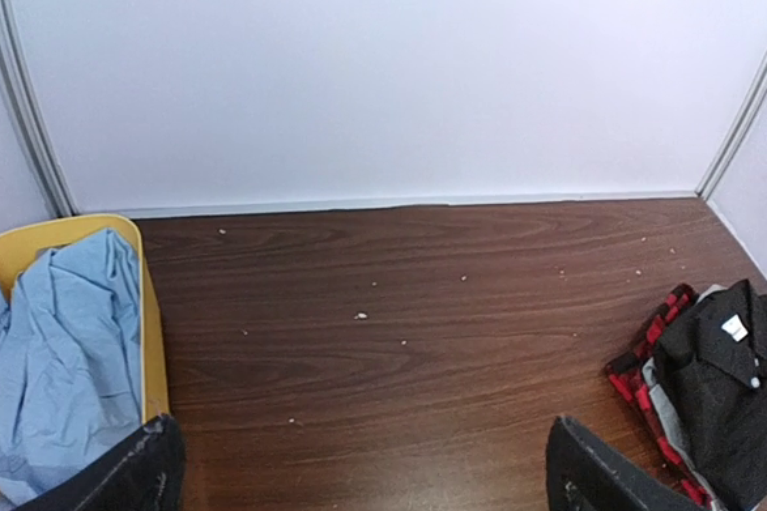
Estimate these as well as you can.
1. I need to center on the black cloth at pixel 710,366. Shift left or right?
right
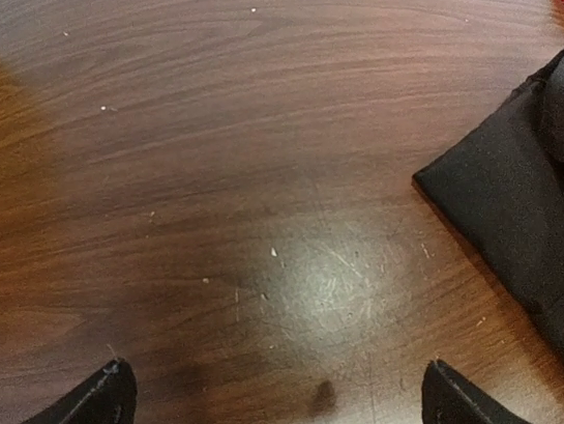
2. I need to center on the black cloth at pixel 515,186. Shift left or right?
right
